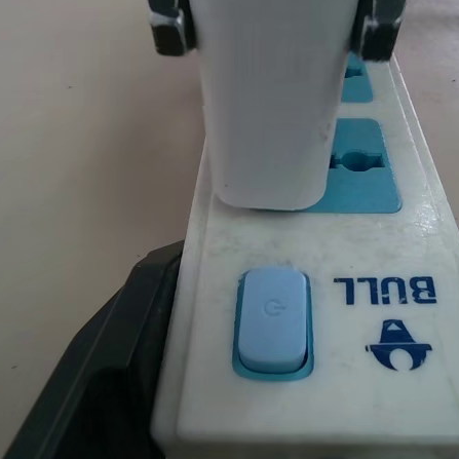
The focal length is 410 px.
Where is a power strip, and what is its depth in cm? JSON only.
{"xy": [357, 314], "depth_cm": 7.4}
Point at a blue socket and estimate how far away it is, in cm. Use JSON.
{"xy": [366, 164], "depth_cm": 10.4}
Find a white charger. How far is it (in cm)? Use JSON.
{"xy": [266, 86], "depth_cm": 6.4}
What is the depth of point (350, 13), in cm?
5.8
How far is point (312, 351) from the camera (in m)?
0.07
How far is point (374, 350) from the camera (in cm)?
7.0
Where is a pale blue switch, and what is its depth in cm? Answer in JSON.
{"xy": [272, 318], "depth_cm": 7.0}
